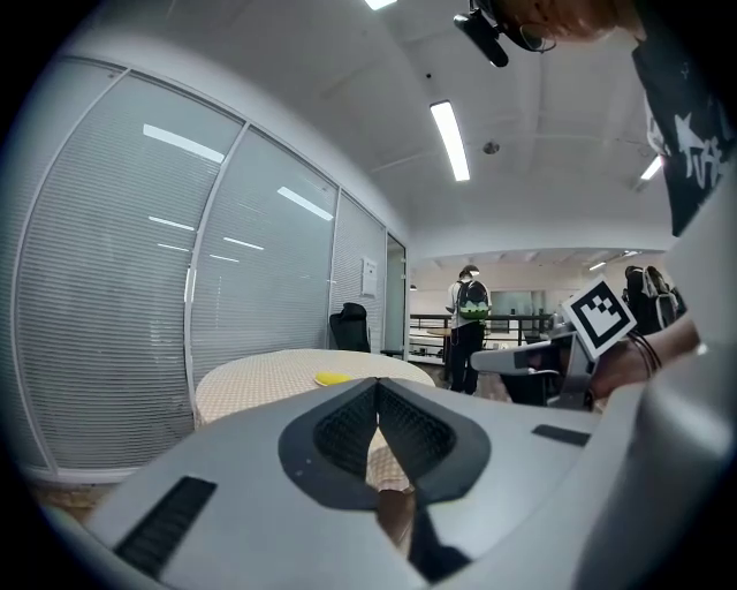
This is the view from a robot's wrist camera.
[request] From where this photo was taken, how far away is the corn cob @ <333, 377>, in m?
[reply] Around 0.62 meters
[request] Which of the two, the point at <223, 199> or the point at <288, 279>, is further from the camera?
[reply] The point at <288, 279>
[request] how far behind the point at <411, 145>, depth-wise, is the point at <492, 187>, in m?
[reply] Around 0.44 meters
